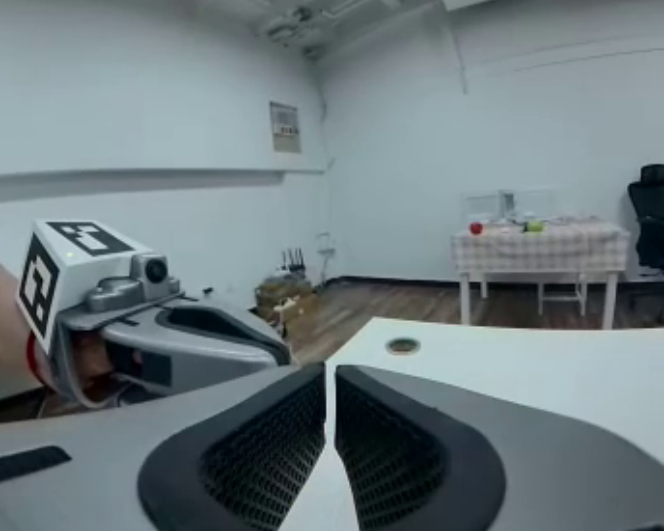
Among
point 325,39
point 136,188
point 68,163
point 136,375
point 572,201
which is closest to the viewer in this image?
point 136,375

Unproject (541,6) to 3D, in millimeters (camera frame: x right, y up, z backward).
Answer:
(1979, 2300, -1689)

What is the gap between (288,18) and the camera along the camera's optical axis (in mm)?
2161

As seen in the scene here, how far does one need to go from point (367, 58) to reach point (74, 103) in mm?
2910

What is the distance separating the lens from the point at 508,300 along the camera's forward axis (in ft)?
7.944

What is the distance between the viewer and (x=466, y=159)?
2548 mm

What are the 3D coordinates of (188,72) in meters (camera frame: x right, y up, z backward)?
(-1.215, 1.571, -1.941)

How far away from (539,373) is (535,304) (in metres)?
2.337

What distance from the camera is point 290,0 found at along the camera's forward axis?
2.177m

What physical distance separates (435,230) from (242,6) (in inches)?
116.47

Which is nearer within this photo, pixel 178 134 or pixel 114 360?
pixel 114 360

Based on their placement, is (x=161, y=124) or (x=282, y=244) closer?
(x=161, y=124)

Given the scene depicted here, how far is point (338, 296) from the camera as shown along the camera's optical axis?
10.530ft

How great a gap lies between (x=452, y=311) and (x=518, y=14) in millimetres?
2866

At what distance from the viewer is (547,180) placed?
7.151 feet

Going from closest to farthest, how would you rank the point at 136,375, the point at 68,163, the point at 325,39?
the point at 136,375 → the point at 68,163 → the point at 325,39

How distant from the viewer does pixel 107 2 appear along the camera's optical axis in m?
1.287

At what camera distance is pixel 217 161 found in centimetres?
230.5

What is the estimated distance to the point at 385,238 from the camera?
3.257m

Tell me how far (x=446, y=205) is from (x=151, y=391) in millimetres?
2988

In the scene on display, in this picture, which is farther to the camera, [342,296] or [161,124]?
[342,296]

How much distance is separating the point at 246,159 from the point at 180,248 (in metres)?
1.011

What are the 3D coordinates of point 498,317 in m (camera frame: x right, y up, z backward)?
(1.323, -0.445, -2.161)
